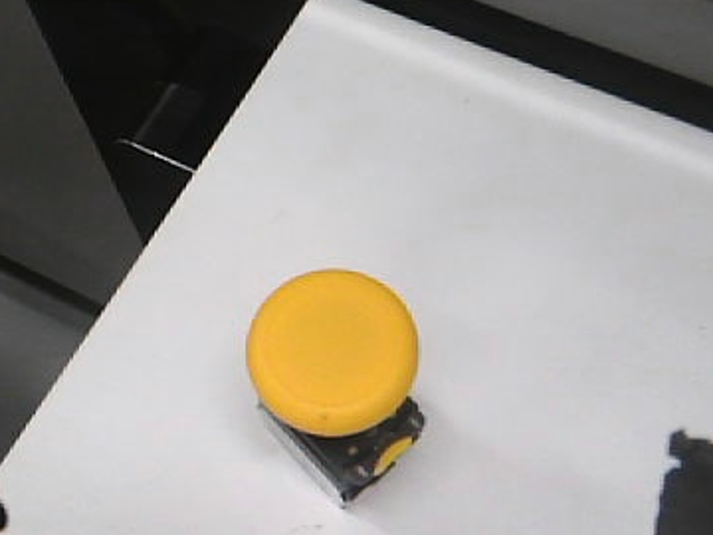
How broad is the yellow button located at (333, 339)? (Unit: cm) 3.7
